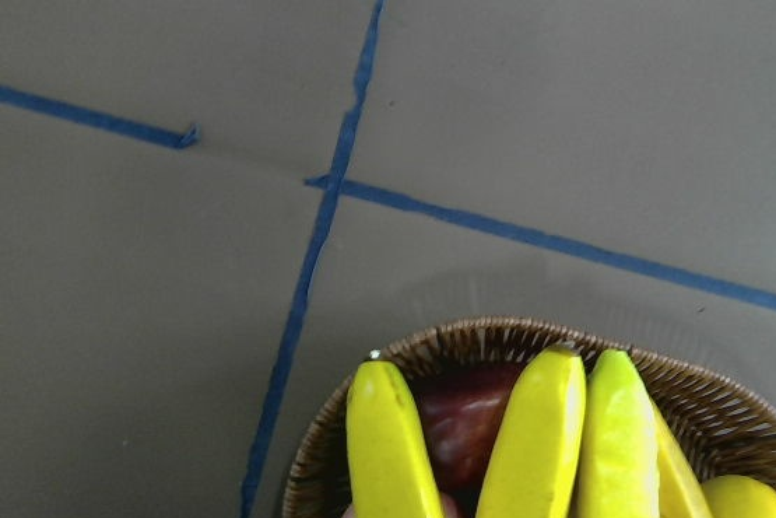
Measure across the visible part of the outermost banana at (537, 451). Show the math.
Actual span ≈ 4.0 cm
Opposite edges: (495, 441), (578, 461)
Apparent span = √((578 − 495)² + (461 − 441)²) = 85 px
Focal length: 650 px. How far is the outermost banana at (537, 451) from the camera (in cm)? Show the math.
Depth = focal length × actual span ÷ apparent span = 650 × 4.0 ÷ 85 = 30.6 cm
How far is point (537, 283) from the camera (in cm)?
40.3
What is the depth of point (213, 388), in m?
0.388
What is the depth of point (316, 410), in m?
0.392
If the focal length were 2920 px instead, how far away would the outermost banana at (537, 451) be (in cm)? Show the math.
Depth = focal length × actual span ÷ apparent span = 2920 × 4.0 ÷ 85 = 137.4 cm
